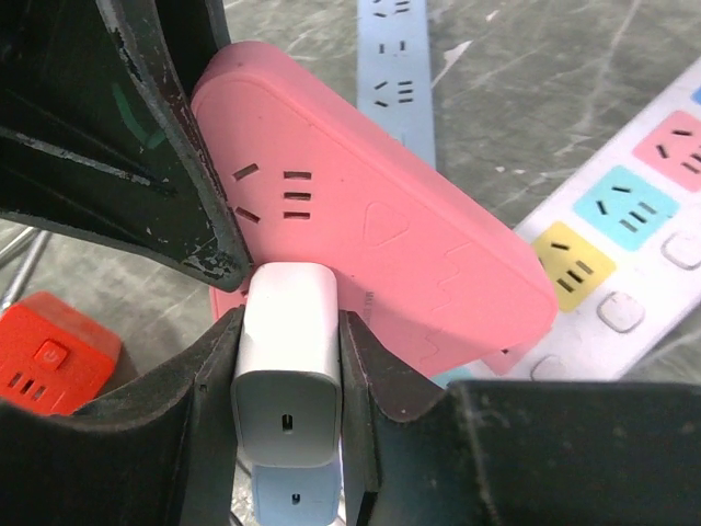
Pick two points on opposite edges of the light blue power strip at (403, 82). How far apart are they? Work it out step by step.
Physical size ≈ 4.3 cm
Endpoints: (357, 86), (430, 81)
Size in the image = sqrt((430 - 357)^2 + (86 - 81)^2) = 73 px
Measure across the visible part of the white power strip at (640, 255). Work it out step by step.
Physical size ≈ 7.8 cm
Endpoints: (569, 179), (691, 309)
Size in the image = sqrt((691 - 569)^2 + (309 - 179)^2) = 178 px
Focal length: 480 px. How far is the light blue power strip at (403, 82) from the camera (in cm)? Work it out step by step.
Distance from the camera = focal length * physical size / size in the image = 480 * 4.3 / 73 = 28.3 cm
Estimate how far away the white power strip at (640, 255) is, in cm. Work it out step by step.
Distance from the camera = focal length * physical size / size in the image = 480 * 7.8 / 178 = 21.0 cm
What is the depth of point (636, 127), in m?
0.236
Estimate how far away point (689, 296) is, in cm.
20.5
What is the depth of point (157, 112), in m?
0.104
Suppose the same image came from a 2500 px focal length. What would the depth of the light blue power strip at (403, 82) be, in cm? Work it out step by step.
Distance from the camera = focal length * physical size / size in the image = 2500 * 4.3 / 73 = 147.3 cm
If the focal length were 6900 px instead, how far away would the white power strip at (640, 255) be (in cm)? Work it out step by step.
Distance from the camera = focal length * physical size / size in the image = 6900 * 7.8 / 178 = 302.4 cm
